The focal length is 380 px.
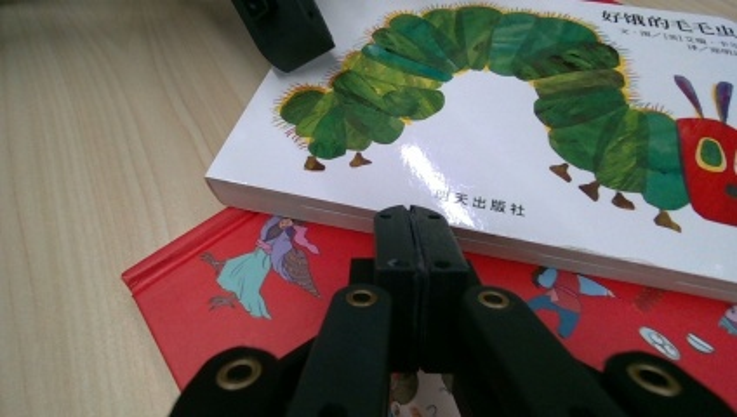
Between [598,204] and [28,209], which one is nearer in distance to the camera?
[598,204]

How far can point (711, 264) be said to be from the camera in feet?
0.274

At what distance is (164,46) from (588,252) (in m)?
0.217

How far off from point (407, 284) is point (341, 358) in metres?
0.022

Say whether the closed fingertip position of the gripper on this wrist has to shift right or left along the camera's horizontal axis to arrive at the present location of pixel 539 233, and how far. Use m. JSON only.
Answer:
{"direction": "right", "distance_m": 0.033}

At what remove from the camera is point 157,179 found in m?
0.148

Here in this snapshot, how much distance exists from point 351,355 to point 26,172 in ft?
0.568

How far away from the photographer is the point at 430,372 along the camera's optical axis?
74 millimetres

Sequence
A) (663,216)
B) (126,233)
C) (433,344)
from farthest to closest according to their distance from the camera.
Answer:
(126,233) → (663,216) → (433,344)

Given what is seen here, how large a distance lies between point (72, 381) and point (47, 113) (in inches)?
5.11

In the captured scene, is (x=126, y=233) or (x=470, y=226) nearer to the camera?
(x=470, y=226)

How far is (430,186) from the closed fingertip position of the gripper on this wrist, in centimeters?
1.8

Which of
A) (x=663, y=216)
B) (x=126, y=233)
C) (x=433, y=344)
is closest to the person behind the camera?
(x=433, y=344)

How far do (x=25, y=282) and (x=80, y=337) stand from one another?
3.3cm

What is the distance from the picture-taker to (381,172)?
10.4cm

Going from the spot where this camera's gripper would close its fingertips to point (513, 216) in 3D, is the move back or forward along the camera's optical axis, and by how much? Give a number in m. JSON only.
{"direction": "back", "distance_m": 0.018}

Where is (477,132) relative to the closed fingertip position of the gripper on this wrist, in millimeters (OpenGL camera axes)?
(25, 30, -4)

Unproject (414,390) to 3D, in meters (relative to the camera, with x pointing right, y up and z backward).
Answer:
(0.011, -0.042, -0.087)

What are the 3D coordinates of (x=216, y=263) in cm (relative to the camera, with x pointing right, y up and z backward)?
(-4.7, -1.7, -11.6)

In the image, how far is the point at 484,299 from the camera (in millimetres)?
65

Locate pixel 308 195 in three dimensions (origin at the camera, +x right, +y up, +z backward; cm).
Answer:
(-1.5, 0.3, -9.8)

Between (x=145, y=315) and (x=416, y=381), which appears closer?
(x=416, y=381)

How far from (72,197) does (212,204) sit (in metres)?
0.057

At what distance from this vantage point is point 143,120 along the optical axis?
167 millimetres

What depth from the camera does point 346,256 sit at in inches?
3.98

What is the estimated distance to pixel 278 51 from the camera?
148 millimetres

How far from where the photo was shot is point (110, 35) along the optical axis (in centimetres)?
20.6
